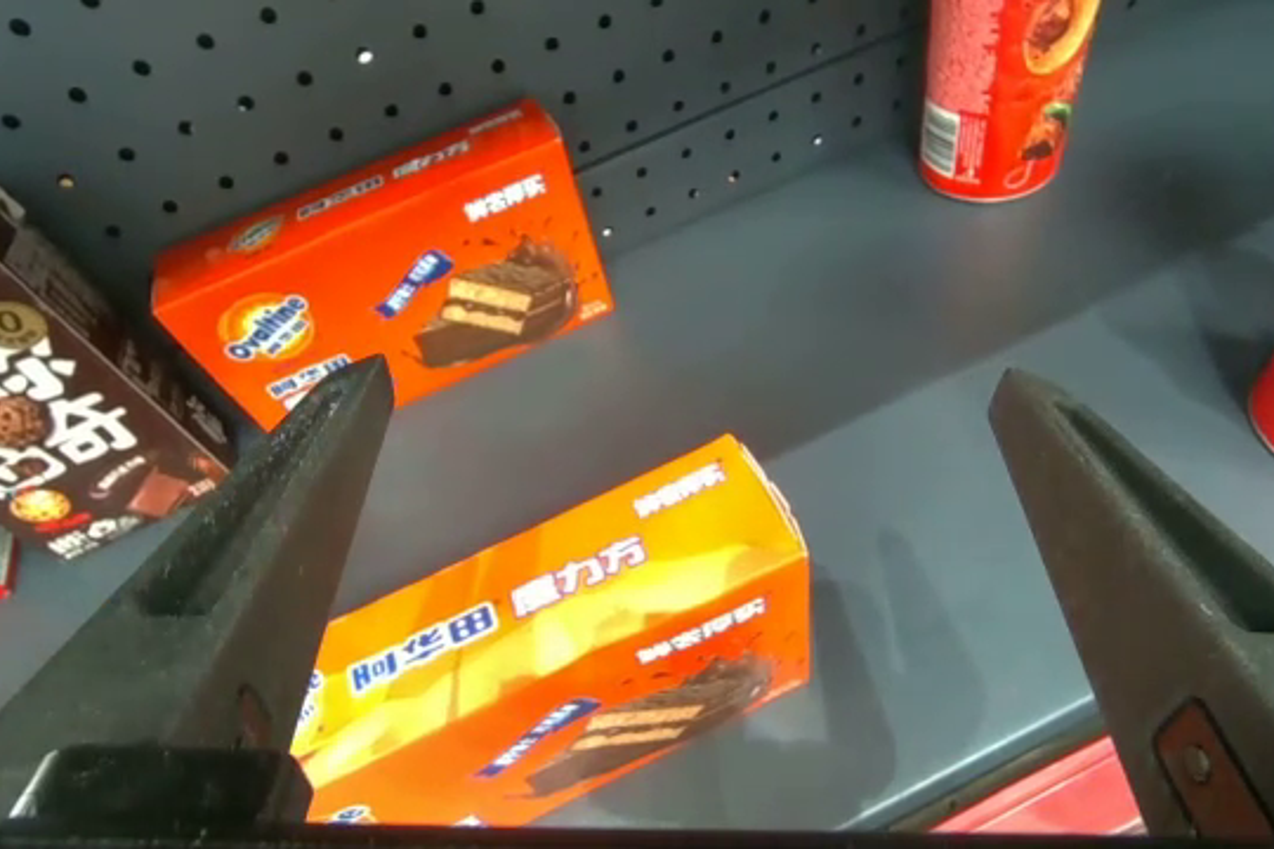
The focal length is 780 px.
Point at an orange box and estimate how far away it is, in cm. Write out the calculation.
Pixel: (423, 262)
Opposite edges: (201, 362), (579, 203)
Apparent size = sqrt((579 - 201)^2 + (362 - 203)^2) = 410 px
Actual size ≈ 17.4 cm
Distance from the camera = focal length * actual size / apparent size = 780 * 17.4 / 410 = 33.1 cm
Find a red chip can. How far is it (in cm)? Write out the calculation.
Pixel: (1010, 45)
Opposite edges: (924, 92), (1073, 104)
Apparent size = sqrt((1073 - 924)^2 + (104 - 92)^2) = 149 px
Actual size ≈ 6.4 cm
Distance from the camera = focal length * actual size / apparent size = 780 * 6.4 / 149 = 33.5 cm
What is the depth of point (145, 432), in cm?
32.9
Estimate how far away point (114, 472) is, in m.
0.336
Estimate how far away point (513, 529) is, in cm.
32.4
